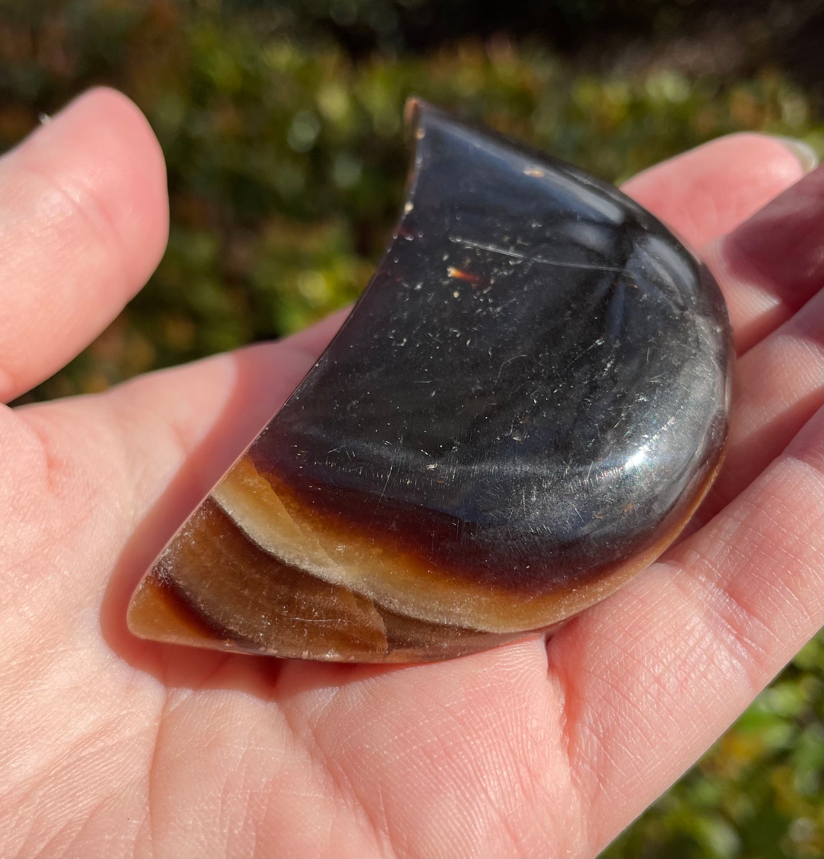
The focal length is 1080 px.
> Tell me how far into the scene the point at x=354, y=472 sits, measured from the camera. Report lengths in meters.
roughly 0.126 m
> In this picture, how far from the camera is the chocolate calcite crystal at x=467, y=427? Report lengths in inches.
roughly 5.0 in
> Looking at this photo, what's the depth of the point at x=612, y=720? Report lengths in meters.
roughly 0.128 m
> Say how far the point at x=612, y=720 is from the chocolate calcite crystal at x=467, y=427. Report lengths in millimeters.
roughly 39 mm
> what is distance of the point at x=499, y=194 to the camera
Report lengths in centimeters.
roughly 14.7 cm
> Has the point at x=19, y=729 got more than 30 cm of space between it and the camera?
no
